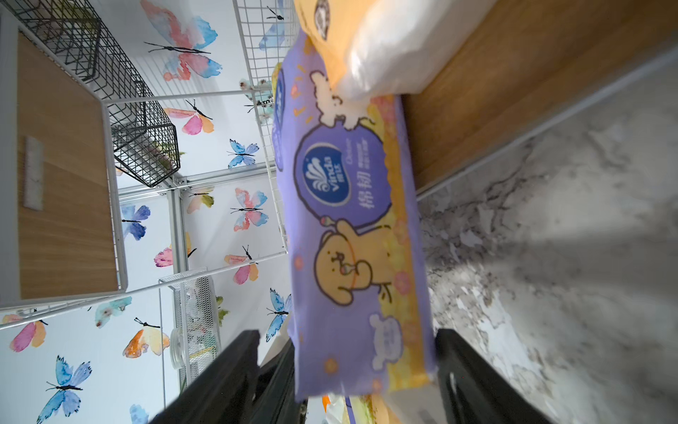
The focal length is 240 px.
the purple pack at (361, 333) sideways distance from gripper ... right: 0.7 centimeters
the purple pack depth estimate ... 8.2 centimeters
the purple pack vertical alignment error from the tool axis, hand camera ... up: 1.5 centimeters
